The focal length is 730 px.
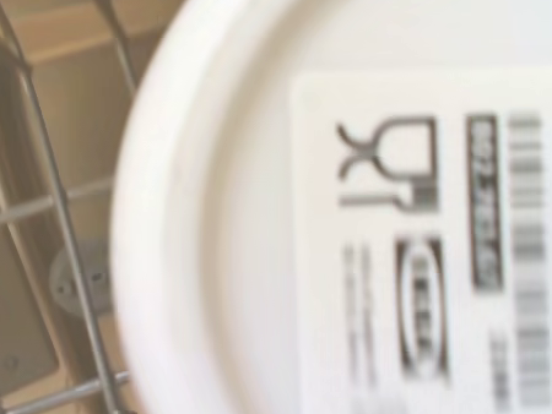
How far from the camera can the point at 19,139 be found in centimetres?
45.4

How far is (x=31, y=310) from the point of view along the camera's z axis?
0.456m

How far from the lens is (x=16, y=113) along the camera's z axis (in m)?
0.454

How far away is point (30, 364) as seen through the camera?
0.456 m

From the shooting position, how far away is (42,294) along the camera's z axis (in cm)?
45.7

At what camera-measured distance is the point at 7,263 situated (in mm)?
451

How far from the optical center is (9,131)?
452 mm
